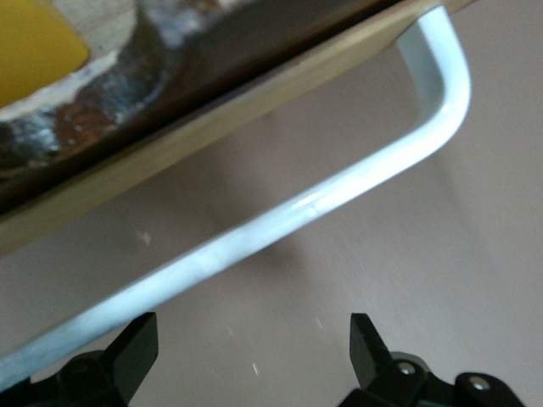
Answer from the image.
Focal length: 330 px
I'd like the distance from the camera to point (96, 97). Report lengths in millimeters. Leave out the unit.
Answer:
70
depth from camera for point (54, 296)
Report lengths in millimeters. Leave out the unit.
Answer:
221
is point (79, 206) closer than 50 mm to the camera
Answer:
no
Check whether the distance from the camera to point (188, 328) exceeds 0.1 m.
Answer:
yes
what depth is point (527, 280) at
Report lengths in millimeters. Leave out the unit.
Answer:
236
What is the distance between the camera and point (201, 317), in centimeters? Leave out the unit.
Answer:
22.6
